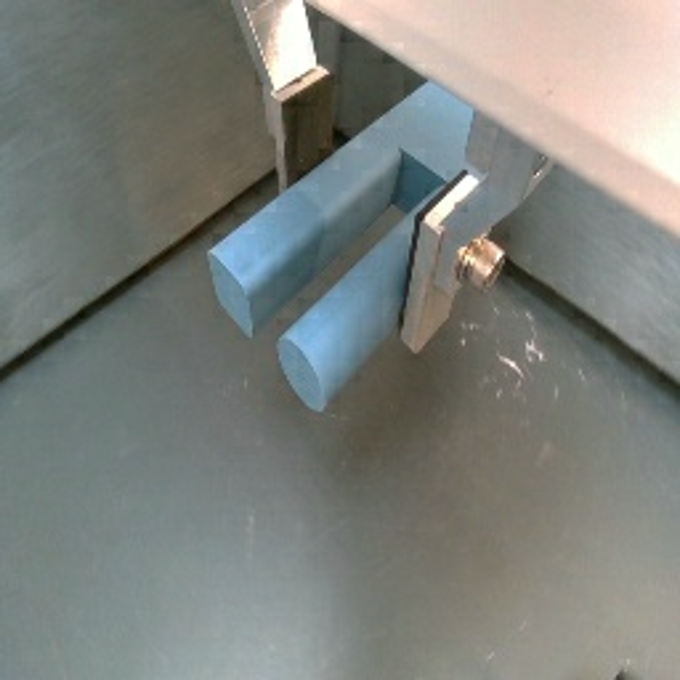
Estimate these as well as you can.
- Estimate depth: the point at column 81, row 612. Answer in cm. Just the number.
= 16.1
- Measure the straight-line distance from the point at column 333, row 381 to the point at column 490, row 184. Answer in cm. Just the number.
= 5.8
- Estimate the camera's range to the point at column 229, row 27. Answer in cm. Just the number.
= 26.0
